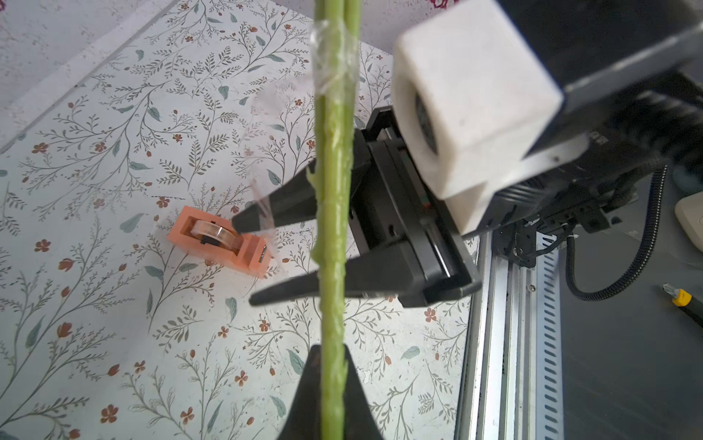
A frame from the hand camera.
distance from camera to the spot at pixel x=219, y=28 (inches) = 19.2
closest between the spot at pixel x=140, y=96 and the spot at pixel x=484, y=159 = spot at pixel x=484, y=159
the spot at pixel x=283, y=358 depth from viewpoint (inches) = 11.9
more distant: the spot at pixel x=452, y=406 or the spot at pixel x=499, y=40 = spot at pixel x=452, y=406
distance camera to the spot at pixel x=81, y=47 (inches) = 16.3
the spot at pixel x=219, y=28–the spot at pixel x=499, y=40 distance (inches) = 23.4
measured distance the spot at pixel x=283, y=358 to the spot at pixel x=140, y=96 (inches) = 17.5
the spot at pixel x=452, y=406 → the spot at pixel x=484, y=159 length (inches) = 14.3
